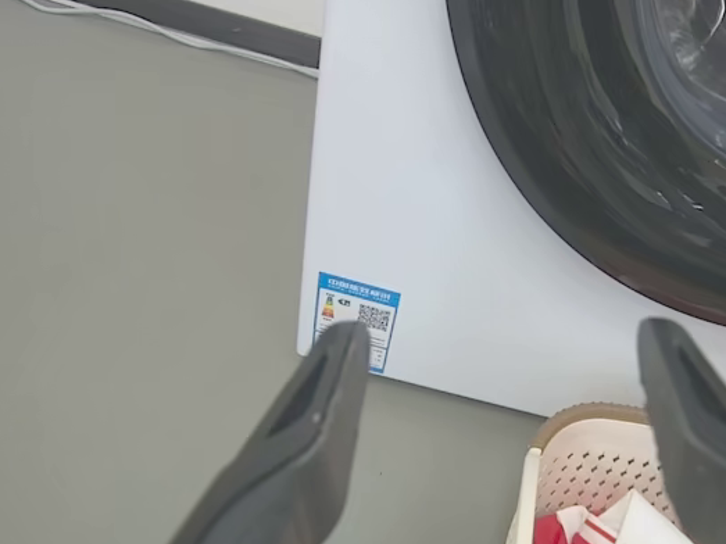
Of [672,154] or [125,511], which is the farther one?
[125,511]

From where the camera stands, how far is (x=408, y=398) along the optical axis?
66.3 cm

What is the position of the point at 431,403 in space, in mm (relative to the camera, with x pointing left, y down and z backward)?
(-65, 125, -662)

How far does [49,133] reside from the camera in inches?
36.37

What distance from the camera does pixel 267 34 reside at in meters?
1.12

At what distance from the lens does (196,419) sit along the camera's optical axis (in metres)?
0.65

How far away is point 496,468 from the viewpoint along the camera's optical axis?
2.027 ft

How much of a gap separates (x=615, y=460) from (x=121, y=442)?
16.26 inches

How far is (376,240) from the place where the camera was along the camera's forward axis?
55.3cm

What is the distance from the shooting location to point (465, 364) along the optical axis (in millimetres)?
627

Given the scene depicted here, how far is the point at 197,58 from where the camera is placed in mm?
1093

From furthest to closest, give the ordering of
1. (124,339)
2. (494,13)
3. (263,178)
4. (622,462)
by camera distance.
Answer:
(263,178), (124,339), (622,462), (494,13)

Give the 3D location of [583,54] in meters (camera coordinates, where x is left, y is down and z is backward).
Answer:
(-0.129, -0.130, -0.383)

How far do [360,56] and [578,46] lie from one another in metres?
0.14

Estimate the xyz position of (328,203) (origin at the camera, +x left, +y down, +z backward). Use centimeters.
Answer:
(2.6, -5.4, -54.0)

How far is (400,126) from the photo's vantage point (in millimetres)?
472

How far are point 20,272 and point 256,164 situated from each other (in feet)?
0.96

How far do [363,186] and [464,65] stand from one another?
0.475ft

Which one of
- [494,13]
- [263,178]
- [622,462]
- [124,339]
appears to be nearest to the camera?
[494,13]

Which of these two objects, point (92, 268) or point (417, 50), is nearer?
point (417, 50)

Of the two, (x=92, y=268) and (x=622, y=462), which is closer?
(x=622, y=462)

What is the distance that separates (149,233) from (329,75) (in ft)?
1.37

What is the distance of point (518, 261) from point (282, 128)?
55.4cm
